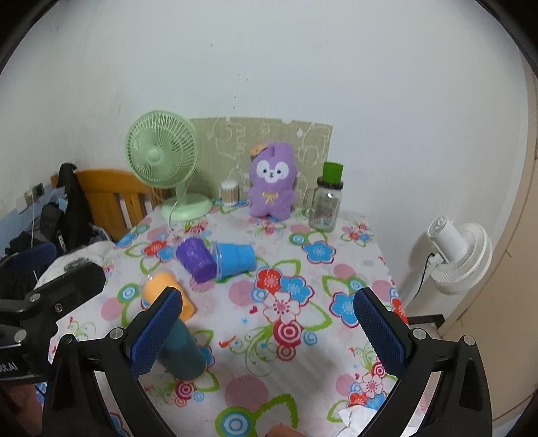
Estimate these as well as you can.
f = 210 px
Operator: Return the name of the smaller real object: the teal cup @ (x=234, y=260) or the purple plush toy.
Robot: teal cup
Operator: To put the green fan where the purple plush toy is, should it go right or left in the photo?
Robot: right
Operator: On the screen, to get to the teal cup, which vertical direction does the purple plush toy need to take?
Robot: down
